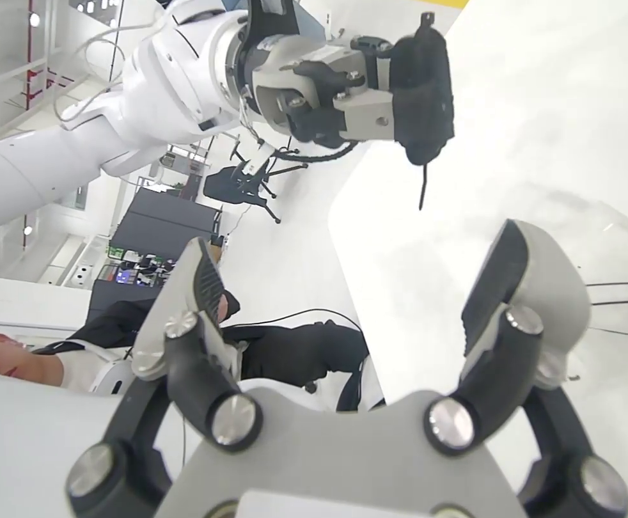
Question: Need the farther of point (558, 450) and point (488, 19) from the camera.
Answer: point (488, 19)

Question: i need the depth for point (435, 460)
Answer: 5.5 centimeters

Question: For this image, determine the depth of point (210, 27).
Answer: 22.5 centimeters

Question: Where along the depth axis is point (132, 263), counting from the camera?
Answer: 426.4 centimeters

Question: If you measured from the camera, would point (320, 373) or point (492, 363) be closer?
Answer: point (492, 363)

